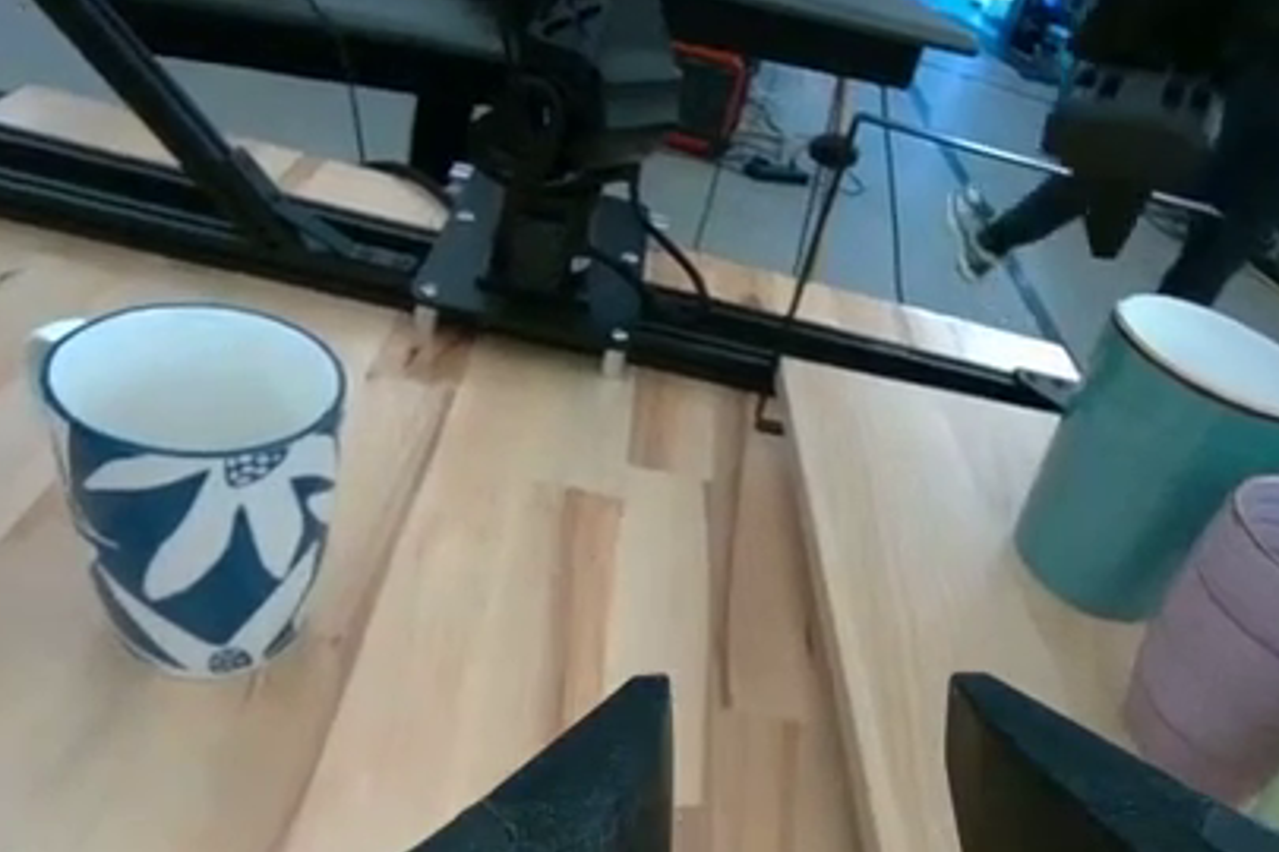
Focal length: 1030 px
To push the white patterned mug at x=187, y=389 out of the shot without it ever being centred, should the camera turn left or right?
right
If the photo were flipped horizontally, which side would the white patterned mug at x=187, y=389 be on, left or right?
right
